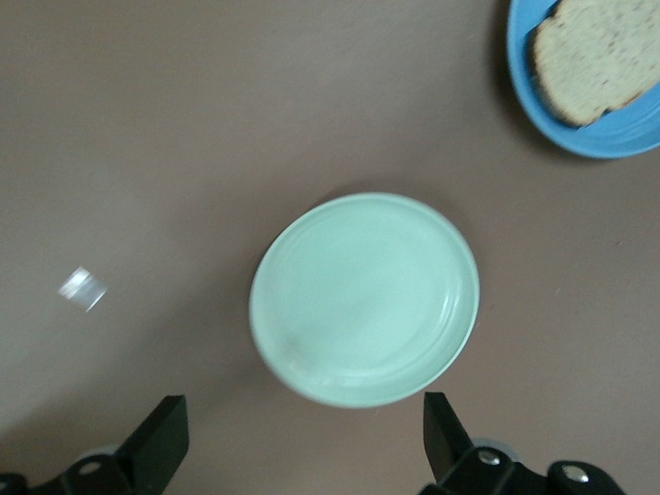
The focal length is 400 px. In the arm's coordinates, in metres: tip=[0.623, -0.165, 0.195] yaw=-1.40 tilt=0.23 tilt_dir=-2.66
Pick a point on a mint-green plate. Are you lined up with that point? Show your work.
Mint-green plate: pixel (365, 294)
Where the gripper would land: (304, 258)
Offset right in the image ≈ 0.053 m
Offset up in the image ≈ -0.038 m
Image right, in the arm's axes = (cos(yaw), sin(yaw)) = (cos(-1.40), sin(-1.40)) = (0.170, -0.985)
Image up, in the arm's axes = (-sin(yaw), cos(yaw)) = (0.985, 0.170)
Move = offset right · image right + offset up · image up = 0.053 · (0.170, -0.985) + (-0.038) · (0.985, 0.170) = (-0.028, -0.059) m
Target = tip + move = (0.623, -0.165) + (-0.028, -0.059) = (0.595, -0.224) m
Distance to move = √((-0.028)² + (-0.059)²) = 0.065 m
Lined up (within 0.02 m)? 0.065 ≥ 0.02, so no
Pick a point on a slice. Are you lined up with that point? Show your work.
Slice: pixel (594, 51)
Where the gripper would land: (304, 258)
Offset right in the image ≈ 0.233 m
Offset up in the image ≈ 0.161 m
Image right, in the arm's axes = (cos(yaw), sin(yaw)) = (cos(-1.40), sin(-1.40)) = (0.170, -0.985)
Image up, in the arm's axes = (-sin(yaw), cos(yaw)) = (0.985, 0.170)
Move = offset right · image right + offset up · image up = 0.233 · (0.170, -0.985) + 0.161 · (0.985, 0.170) = (0.198, -0.202) m
Target = tip + move = (0.623, -0.165) + (0.198, -0.202) = (0.821, -0.367) m
Distance to move = √(0.198² + (-0.202)²) = 0.283 m
Lined up (within 0.02 m)? 0.283 ≥ 0.02, so no
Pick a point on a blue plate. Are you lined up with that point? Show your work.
Blue plate: pixel (629, 131)
Where the gripper would land: (304, 258)
Offset right in the image ≈ 0.278 m
Offset up in the image ≈ 0.100 m
Image right, in the arm's axes = (cos(yaw), sin(yaw)) = (cos(-1.40), sin(-1.40)) = (0.170, -0.985)
Image up, in the arm's axes = (-sin(yaw), cos(yaw)) = (0.985, 0.170)
Move = offset right · image right + offset up · image up = 0.278 · (0.170, -0.985) + 0.100 · (0.985, 0.170) = (0.146, -0.257) m
Target = tip + move = (0.623, -0.165) + (0.146, -0.257) = (0.769, -0.422) m
Distance to move = √(0.146² + (-0.257)²) = 0.296 m
Lined up (within 0.02 m)? 0.296 ≥ 0.02, so no
